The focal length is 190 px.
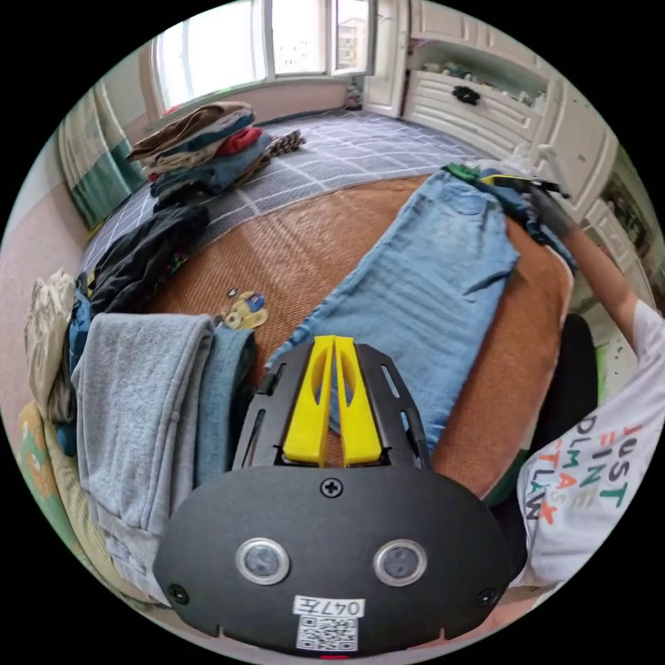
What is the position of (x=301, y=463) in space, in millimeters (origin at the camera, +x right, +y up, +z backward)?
(-12, -45, -60)

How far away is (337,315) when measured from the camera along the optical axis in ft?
0.898

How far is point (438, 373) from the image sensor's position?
0.784 ft

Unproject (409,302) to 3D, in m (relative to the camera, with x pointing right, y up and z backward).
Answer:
(0.119, 0.055, -0.290)

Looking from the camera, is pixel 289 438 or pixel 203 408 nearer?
pixel 289 438

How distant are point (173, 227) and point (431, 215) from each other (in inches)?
23.05

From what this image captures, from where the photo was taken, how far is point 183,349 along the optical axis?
164mm

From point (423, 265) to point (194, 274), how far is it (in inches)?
17.40

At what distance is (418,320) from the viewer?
0.913 feet

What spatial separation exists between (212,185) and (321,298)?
1.532 ft

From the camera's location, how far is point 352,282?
0.978ft

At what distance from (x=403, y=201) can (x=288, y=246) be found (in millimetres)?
348

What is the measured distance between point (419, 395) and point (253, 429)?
21.6 cm

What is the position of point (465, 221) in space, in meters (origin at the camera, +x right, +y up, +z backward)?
(0.370, 0.327, -0.419)

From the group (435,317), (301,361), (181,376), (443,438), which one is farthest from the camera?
(435,317)

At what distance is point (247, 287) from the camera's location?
300 millimetres

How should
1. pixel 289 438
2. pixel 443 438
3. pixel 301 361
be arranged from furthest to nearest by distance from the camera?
1. pixel 443 438
2. pixel 301 361
3. pixel 289 438

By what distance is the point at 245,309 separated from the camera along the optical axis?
0.283m

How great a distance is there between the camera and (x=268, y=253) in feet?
1.079

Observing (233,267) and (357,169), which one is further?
(357,169)

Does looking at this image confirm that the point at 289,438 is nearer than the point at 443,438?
Yes

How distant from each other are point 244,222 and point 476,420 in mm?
575

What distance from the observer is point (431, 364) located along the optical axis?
24.7cm
